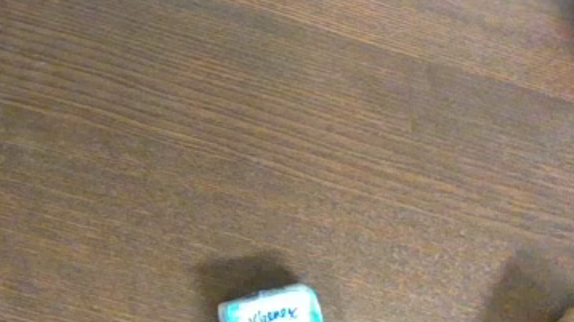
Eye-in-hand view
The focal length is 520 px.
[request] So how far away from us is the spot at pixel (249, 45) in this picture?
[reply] 34.5 centimeters
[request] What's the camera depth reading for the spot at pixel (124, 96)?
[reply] 31.4 centimeters
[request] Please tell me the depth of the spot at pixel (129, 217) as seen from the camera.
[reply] 29.8 centimeters
